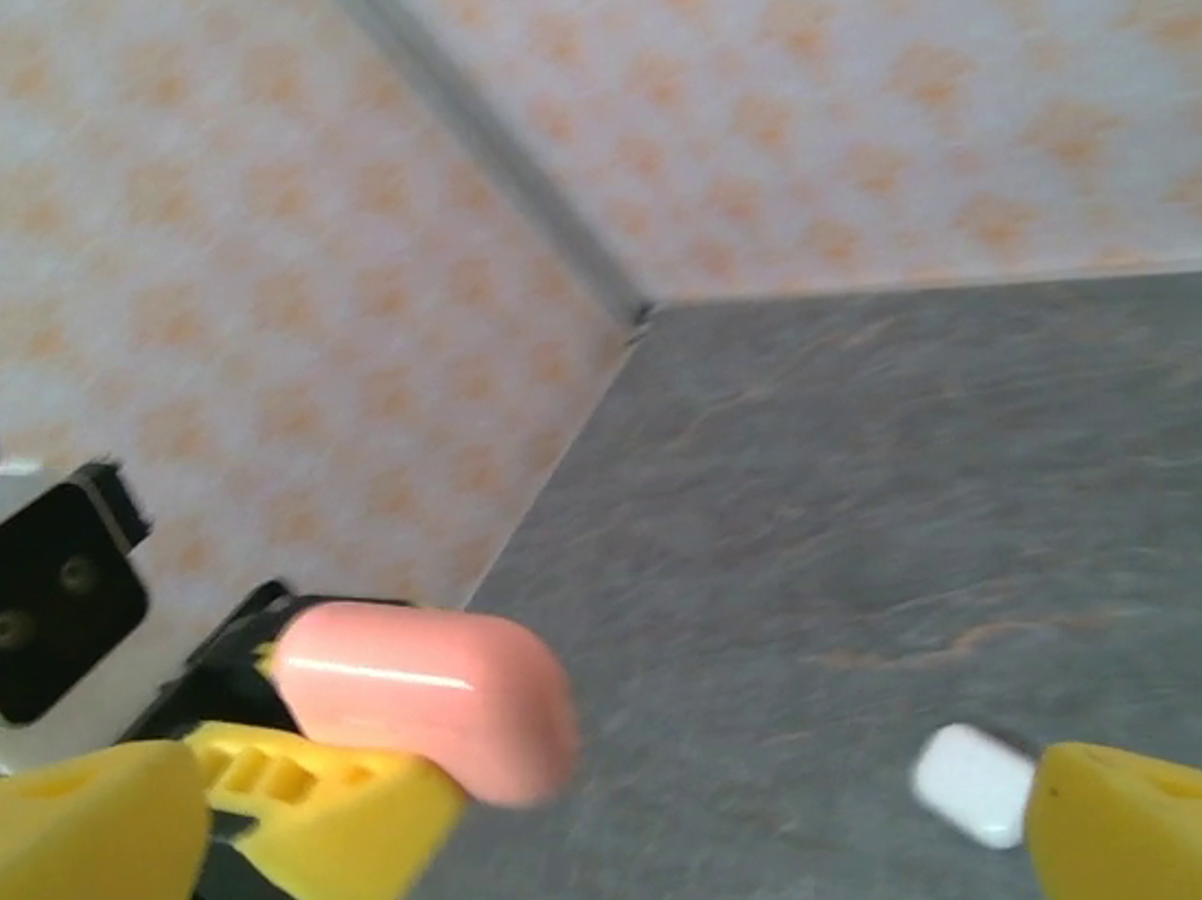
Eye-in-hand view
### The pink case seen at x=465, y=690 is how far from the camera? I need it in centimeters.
15.7 cm

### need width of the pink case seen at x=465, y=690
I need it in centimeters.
2.8 cm

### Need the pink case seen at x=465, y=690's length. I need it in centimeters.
6.2 cm

